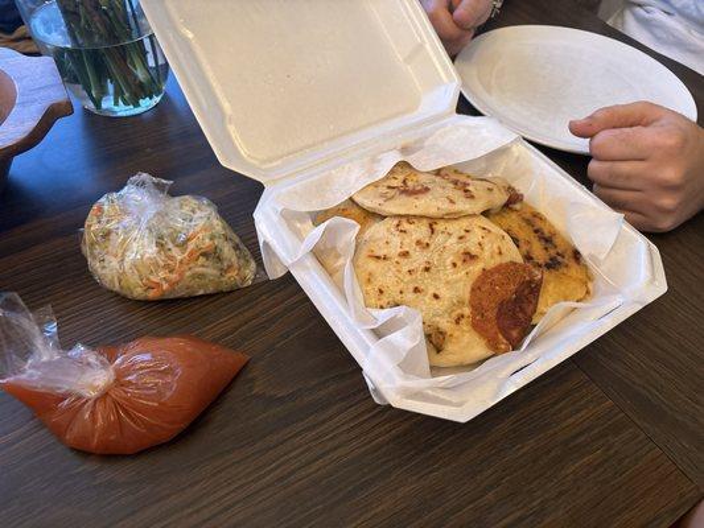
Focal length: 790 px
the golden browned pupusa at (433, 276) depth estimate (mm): 546
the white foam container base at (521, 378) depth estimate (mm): 502
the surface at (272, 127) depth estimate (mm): 635
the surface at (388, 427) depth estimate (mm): 532
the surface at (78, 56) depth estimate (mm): 671
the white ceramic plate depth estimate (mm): 793
